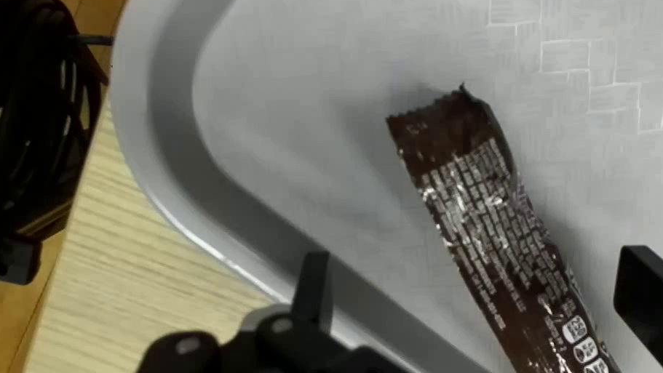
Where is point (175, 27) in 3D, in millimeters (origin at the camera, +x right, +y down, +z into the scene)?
(-46, -48, 166)

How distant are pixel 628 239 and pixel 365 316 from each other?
0.098m

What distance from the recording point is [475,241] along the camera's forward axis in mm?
156

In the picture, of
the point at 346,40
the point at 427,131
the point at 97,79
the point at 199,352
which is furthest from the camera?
the point at 97,79

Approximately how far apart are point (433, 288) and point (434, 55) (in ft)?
0.269

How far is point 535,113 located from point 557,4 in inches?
1.35

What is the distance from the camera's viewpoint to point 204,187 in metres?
0.177

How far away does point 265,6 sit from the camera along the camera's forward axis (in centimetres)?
17.2

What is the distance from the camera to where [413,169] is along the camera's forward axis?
0.489 feet

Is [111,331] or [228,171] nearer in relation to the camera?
[228,171]

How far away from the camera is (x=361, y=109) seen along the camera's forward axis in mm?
178

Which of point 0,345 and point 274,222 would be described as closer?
point 274,222

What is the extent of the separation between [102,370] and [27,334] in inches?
39.63

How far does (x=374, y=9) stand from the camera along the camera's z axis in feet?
0.558

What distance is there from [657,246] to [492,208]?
7.8 cm

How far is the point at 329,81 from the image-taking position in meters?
0.176

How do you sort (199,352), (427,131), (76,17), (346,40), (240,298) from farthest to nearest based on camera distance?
(76,17), (240,298), (346,40), (427,131), (199,352)

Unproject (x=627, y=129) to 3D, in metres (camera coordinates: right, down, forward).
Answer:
(0.100, -0.019, 0.173)

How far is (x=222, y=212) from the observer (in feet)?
0.580

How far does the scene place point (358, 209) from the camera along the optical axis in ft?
0.609

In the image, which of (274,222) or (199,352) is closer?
(199,352)

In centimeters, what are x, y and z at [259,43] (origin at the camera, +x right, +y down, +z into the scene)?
(-2.3, -4.6, 17.5)

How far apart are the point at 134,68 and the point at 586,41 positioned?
5.56 inches
